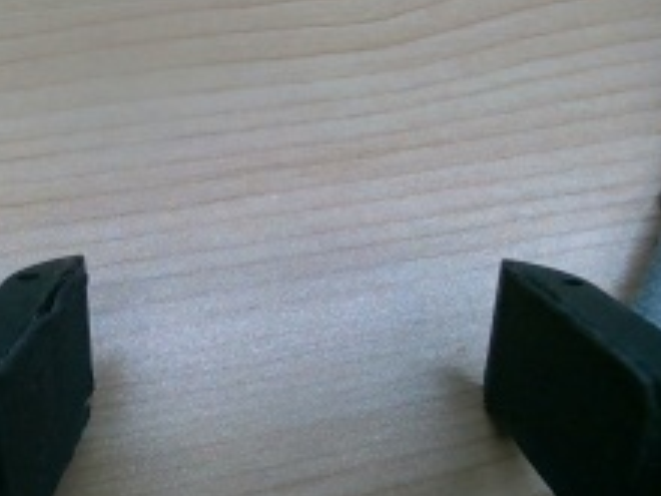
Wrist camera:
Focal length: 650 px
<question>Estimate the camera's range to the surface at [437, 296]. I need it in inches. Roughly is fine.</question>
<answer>5 in</answer>
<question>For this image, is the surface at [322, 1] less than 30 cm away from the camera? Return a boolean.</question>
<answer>true</answer>
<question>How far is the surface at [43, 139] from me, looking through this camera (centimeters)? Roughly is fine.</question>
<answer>13 cm</answer>
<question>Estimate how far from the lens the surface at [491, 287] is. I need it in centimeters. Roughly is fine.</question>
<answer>12 cm</answer>
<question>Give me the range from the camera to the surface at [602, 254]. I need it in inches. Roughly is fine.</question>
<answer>5 in</answer>
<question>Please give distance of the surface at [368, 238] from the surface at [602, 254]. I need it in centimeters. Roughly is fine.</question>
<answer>4 cm</answer>
